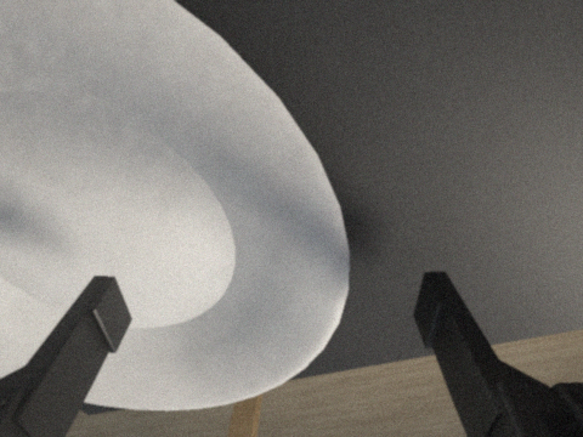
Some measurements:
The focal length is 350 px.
**Question:** Along the viewing direction, how far away is the plate near [119, 189]?
**Answer:** 12.6 centimetres

**Question:** How much more remote from the camera is the point at [415, 436] than the point at [279, 313]?
**Answer:** 195.0 centimetres

**Question:** the depth at the point at [169, 13]?
**Answer:** 7.4 centimetres

**Question:** How far off is the point at [326, 433] from whoever took this picture?
**Answer:** 216.3 centimetres

